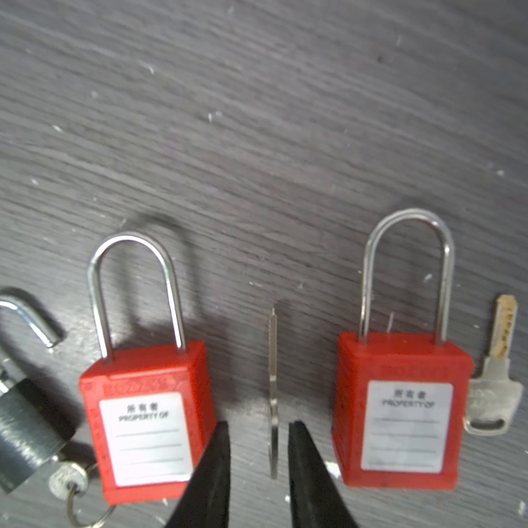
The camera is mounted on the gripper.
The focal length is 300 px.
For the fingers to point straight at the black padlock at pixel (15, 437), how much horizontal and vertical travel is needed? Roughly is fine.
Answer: 4 inches left and 1 inch down to line up with the black padlock at pixel (15, 437).
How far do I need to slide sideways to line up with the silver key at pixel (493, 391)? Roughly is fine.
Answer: Around 4 inches right.
